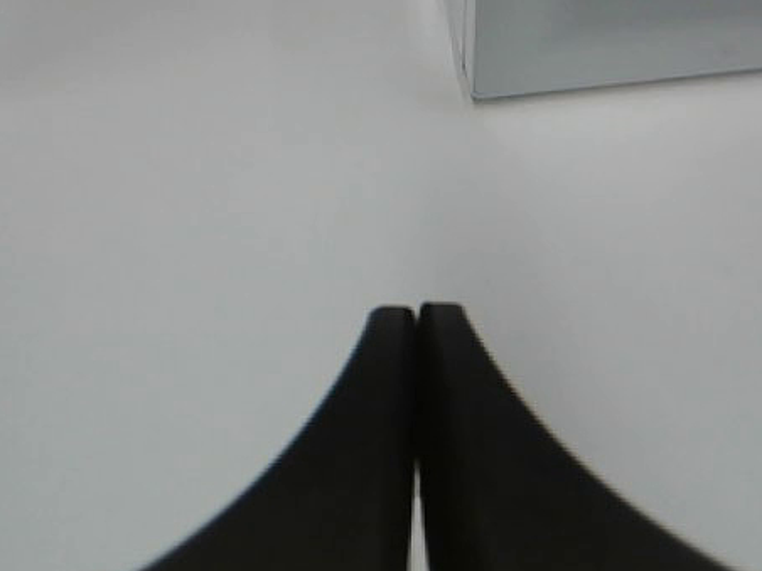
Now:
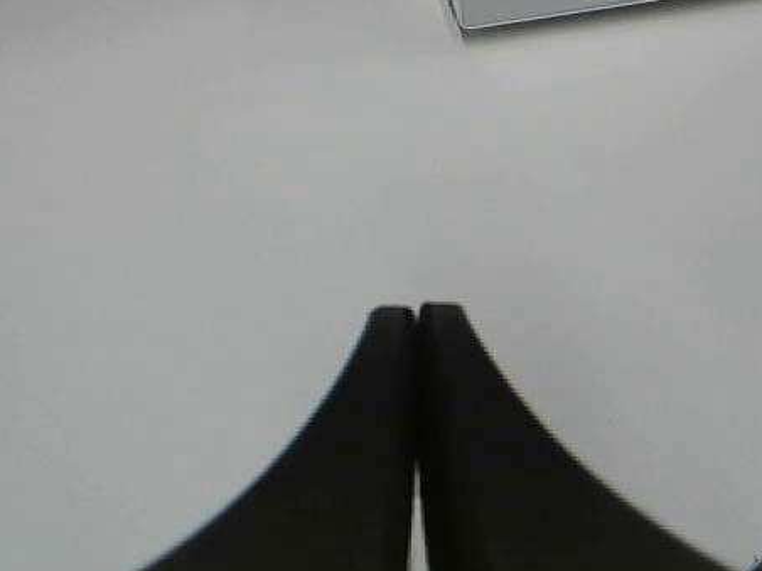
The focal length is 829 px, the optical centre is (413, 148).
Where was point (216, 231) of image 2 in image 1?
[259, 290]
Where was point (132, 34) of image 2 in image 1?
[170, 72]
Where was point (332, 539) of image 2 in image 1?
on the gripper
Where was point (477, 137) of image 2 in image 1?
[488, 206]
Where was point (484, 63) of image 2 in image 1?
[496, 126]
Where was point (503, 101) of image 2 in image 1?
[512, 169]
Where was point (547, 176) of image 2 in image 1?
[548, 250]
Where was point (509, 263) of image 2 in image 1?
[513, 336]
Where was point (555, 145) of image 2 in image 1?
[556, 219]
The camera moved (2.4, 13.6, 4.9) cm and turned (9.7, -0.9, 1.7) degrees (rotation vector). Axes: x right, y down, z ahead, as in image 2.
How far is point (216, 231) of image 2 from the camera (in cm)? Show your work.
Match in image 1: (259, 290)
Lens distortion: small
Without the rotation = (259, 290) rotated by (-9.7, 0.9, -1.7) degrees = (272, 444)
Shift in y = 444 − 231 = 213 px
Pixels from centre = 444 − 148 = 296 px
Depth = (focal length × move down − pixels from centre × move ahead) / shift = (829 × 13.6 − 296 × 4.9) / 213 = (11274.4 − 1450.4) / 213 = 9824 / 213 = 46.1 cm
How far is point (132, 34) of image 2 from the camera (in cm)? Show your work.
Match in image 1: (170, 72)
Lens distortion: small
Without the rotation = (170, 72) rotated by (-9.7, 0.9, -1.7) degrees = (184, 220)
Shift in y = 220 − 34 = 186 px
Pixels from centre = 220 − 148 = 72 px
Depth = (focal length × move down − pixels from centre × move ahead) / shift = (829 × 13.6 − 72 × 4.9) / 186 = (11274.4 − 352.8) / 186 = 10921.6 / 186 = 58.7 cm
